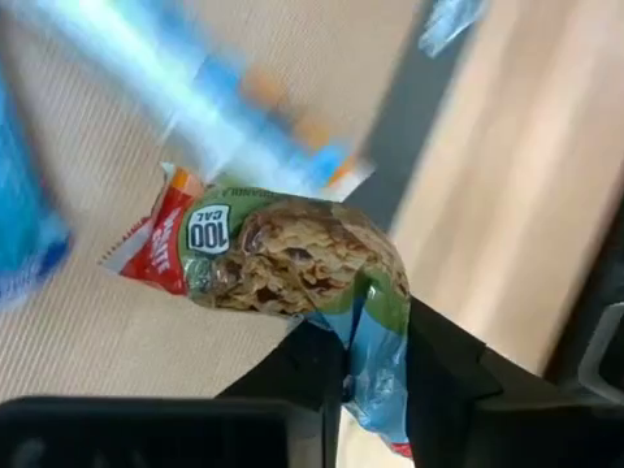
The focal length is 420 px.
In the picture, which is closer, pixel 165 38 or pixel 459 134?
pixel 165 38

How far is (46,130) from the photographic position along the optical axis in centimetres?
11.9

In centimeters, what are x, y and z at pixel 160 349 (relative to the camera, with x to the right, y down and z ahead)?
(-5.1, 3.9, 14.0)

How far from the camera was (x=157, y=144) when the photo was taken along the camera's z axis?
0.13m

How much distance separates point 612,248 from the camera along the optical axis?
0.20m

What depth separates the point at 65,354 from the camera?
130 millimetres

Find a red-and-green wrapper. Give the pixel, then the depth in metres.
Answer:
[281,254], 0.080 metres

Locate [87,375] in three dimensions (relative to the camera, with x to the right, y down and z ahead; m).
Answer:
(-0.072, 0.045, 0.133)

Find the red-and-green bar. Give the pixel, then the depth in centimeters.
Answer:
(376, 341), 8.1 centimeters

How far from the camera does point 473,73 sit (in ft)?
0.54

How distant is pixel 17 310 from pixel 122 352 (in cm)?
3.3

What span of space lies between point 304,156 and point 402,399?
7.3 cm

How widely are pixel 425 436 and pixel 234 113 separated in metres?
0.09

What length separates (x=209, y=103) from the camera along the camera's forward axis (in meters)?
0.11

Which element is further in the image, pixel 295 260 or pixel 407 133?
pixel 407 133

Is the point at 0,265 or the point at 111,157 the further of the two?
the point at 111,157

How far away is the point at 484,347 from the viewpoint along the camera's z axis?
7.4 centimetres

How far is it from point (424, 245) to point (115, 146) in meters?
0.12

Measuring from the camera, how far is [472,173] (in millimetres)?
172
